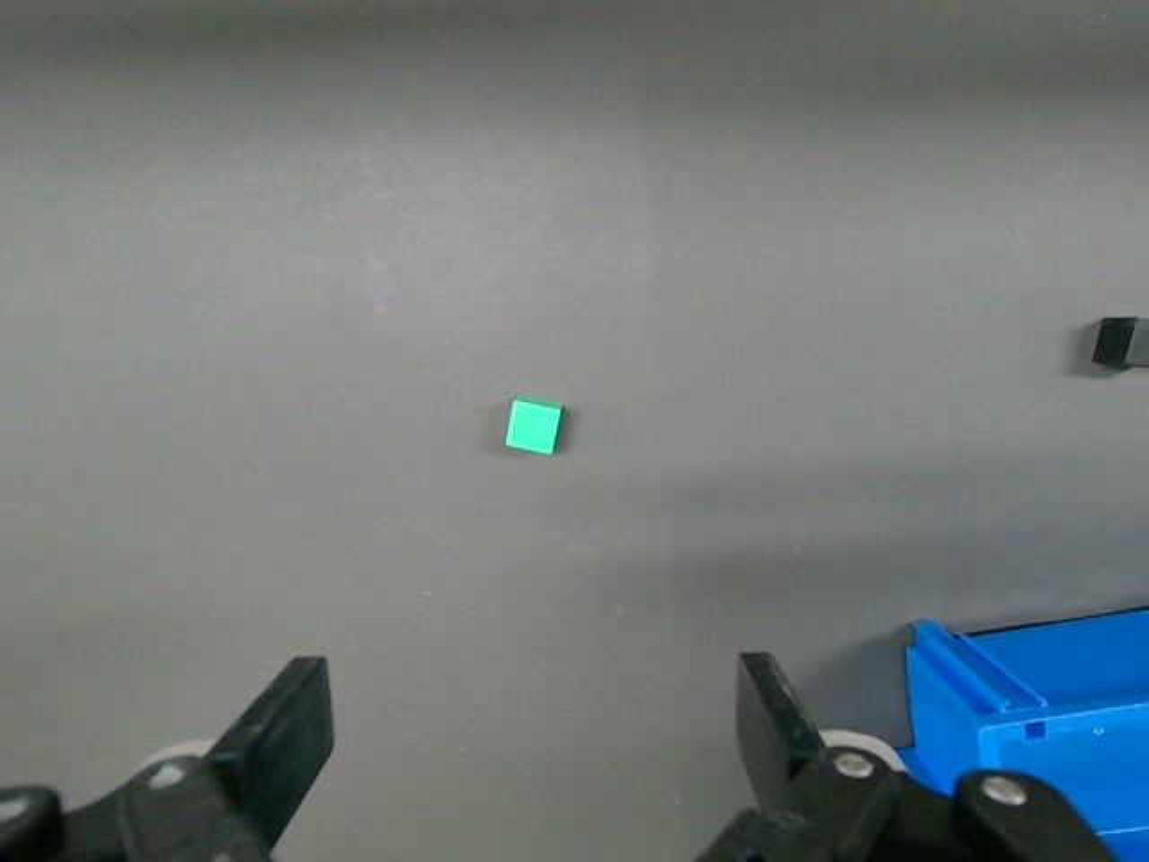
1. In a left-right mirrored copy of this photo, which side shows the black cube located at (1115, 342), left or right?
left
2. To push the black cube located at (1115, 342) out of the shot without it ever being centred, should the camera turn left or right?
left
